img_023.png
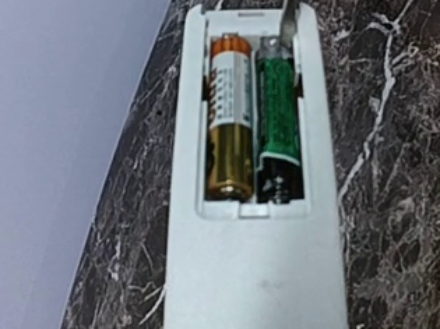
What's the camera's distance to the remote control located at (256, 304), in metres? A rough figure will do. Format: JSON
{"value_m": 0.09}
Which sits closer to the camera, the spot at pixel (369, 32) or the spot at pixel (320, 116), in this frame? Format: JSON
{"value": "spot at pixel (320, 116)"}
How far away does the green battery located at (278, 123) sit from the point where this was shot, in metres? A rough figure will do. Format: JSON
{"value_m": 0.11}
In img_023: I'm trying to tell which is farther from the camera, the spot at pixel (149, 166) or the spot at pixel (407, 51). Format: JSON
{"value": "spot at pixel (149, 166)"}
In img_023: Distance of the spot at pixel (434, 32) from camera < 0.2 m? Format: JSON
{"value": false}
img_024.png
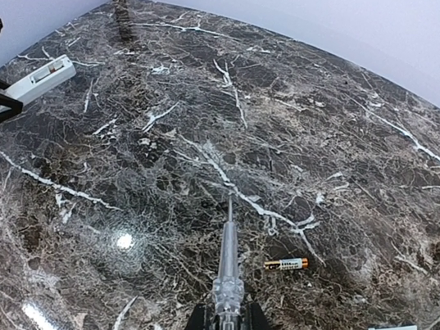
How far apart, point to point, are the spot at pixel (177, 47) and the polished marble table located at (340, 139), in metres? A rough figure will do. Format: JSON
{"value_m": 0.33}
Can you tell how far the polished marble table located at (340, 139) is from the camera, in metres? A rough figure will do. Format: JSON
{"value_m": 0.36}
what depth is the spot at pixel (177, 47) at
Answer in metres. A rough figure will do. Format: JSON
{"value_m": 0.49}
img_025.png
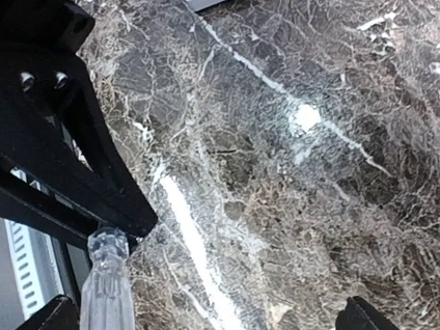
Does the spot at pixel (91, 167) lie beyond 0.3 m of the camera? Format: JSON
{"value": false}
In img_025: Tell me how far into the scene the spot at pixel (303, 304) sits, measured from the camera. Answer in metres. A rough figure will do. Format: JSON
{"value_m": 0.23}
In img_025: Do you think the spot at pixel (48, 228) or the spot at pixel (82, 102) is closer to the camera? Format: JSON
{"value": "spot at pixel (48, 228)"}
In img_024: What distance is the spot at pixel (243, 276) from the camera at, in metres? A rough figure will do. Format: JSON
{"value_m": 0.25}
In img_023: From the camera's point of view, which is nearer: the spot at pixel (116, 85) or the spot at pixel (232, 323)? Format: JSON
{"value": "spot at pixel (232, 323)"}
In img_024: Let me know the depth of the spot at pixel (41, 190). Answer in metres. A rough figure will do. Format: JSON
{"value_m": 0.30}
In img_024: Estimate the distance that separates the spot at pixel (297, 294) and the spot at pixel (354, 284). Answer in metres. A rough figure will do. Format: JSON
{"value_m": 0.06}
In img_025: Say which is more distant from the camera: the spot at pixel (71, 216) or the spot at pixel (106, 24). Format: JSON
{"value": "spot at pixel (106, 24)"}
